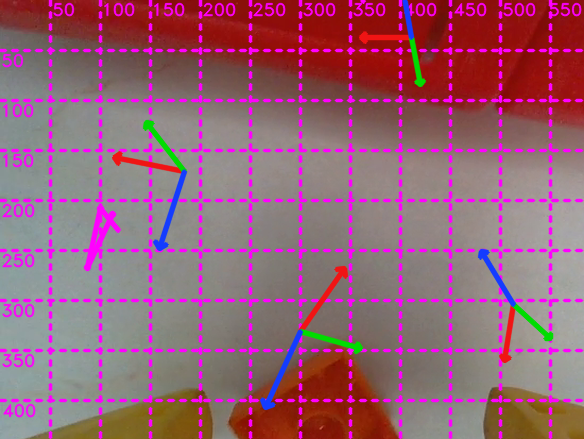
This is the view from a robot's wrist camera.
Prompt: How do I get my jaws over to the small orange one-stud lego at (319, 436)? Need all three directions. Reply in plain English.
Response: 7 mm to the left, 10 mm down and 1 mm forward, gripper frame.

